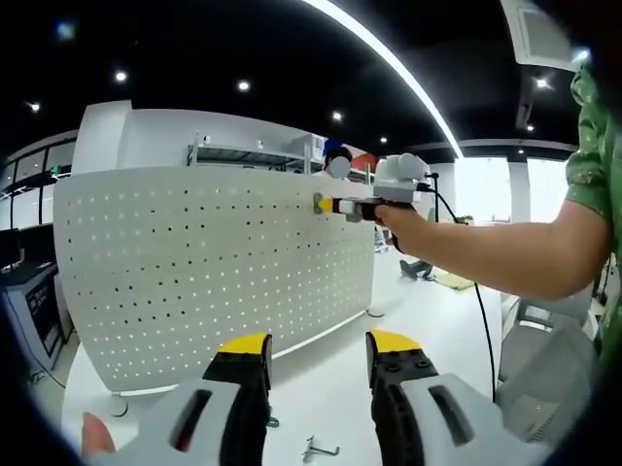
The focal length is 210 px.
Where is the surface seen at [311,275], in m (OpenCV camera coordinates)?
(-0.009, 0.078, 0.424)

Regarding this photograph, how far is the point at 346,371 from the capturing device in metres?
0.332

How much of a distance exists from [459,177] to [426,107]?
3130 millimetres

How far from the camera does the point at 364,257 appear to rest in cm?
55.2

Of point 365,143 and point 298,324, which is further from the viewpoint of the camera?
point 365,143

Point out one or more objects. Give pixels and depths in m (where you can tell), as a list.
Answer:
- pegboard (194, 262): 0.267 m
- white table (330, 388): 0.286 m
- small metal hook (314, 449)

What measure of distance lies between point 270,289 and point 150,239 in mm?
226

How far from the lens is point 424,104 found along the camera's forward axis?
6.858ft

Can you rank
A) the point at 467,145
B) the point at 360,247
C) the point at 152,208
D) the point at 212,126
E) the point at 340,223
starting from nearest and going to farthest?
1. the point at 152,208
2. the point at 340,223
3. the point at 360,247
4. the point at 212,126
5. the point at 467,145

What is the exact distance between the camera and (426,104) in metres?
2.079

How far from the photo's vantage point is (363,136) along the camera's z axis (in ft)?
13.811

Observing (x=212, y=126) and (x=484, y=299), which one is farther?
(x=212, y=126)

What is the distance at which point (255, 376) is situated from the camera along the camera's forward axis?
6.6 cm

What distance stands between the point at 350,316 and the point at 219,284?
1.231ft

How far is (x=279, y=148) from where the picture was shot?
3090 mm

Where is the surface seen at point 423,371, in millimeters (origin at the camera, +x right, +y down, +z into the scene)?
(41, 51, 59)

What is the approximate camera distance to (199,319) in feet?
0.895

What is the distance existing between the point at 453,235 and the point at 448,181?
5.765 meters
